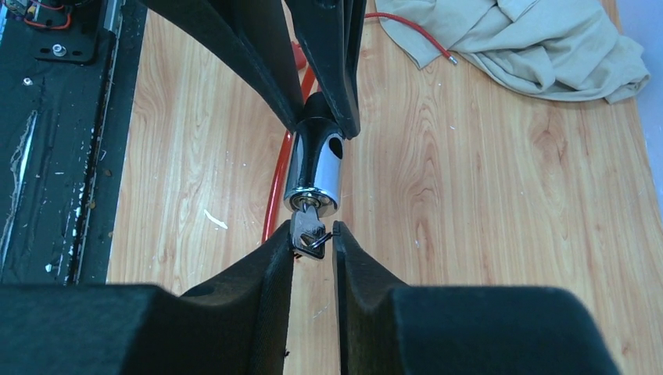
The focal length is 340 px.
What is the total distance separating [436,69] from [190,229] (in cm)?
38.6

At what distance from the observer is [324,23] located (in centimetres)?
11.0

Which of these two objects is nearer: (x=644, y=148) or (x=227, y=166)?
(x=227, y=166)

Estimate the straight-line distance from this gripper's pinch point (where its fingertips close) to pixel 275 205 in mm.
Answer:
256

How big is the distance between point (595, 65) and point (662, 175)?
0.18 m

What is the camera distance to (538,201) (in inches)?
17.49

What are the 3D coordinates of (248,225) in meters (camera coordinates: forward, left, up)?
(0.394, 0.094, -0.047)

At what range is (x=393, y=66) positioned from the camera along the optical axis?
1.522 ft

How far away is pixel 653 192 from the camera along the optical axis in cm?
46.7

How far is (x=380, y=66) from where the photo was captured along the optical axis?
1.514ft

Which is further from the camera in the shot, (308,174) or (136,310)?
(308,174)

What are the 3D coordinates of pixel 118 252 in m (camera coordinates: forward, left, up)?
(0.370, 0.233, -0.075)

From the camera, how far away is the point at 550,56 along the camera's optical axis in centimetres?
45.8

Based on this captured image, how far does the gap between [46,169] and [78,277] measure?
12.9 centimetres

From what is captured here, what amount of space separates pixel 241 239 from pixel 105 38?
31.1cm

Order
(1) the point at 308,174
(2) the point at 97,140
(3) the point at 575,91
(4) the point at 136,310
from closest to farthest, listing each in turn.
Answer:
(4) the point at 136,310 < (1) the point at 308,174 < (2) the point at 97,140 < (3) the point at 575,91

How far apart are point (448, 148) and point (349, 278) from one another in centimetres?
40.0

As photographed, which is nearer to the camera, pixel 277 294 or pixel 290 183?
pixel 277 294

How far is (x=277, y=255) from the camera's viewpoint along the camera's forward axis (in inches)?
4.05

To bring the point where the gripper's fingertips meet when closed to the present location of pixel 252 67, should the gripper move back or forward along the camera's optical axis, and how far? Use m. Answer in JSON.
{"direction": "back", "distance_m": 0.020}

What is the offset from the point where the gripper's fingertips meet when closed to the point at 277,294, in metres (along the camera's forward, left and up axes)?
(-0.053, 0.009, -0.012)

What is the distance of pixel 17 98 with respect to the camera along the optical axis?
390mm

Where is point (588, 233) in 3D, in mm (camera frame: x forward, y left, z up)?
(442, -345, -64)

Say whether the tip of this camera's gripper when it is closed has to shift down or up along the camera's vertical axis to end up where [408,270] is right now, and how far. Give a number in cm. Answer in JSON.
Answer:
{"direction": "down", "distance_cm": 8.3}

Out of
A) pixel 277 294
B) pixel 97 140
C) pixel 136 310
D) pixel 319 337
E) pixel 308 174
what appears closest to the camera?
pixel 136 310

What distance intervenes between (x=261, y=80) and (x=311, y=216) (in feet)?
0.19

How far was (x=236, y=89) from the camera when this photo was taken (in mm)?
429
